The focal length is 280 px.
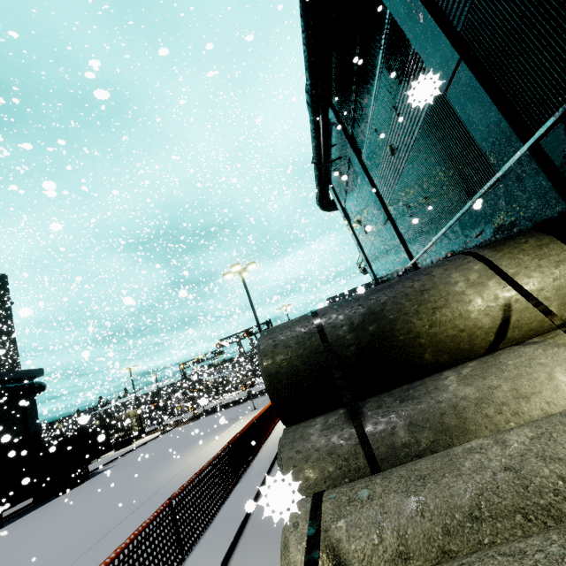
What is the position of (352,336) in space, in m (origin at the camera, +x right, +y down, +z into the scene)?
(1.20, 0.92, 4.88)

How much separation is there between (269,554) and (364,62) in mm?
14810

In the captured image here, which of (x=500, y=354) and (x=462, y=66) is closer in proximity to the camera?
(x=500, y=354)

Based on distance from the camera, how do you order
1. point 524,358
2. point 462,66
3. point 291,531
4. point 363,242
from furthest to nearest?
1. point 363,242
2. point 462,66
3. point 524,358
4. point 291,531

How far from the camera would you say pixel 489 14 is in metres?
5.36

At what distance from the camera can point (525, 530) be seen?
1650 millimetres

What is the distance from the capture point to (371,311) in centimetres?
503

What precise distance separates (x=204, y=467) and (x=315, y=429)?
15.3 ft

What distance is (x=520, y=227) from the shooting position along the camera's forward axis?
6.60m

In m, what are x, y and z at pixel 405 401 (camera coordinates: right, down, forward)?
(1.77, 1.70, 4.08)

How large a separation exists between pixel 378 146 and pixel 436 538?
13286mm

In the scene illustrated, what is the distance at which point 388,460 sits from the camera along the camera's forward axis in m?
3.55

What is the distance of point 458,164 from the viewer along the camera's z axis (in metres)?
7.80

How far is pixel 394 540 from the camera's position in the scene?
70.8 inches

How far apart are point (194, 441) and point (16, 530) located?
9.80 meters

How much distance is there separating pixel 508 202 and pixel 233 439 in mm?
10283

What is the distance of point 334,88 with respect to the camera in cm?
1454

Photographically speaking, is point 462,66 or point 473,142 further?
point 473,142

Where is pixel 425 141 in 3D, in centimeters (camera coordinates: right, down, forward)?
(446, -440, 883)

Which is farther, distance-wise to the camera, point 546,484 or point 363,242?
point 363,242

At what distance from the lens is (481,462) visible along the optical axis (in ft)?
6.53

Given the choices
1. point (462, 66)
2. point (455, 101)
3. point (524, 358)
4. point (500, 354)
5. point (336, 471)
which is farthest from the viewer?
point (455, 101)

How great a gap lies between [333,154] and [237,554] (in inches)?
800
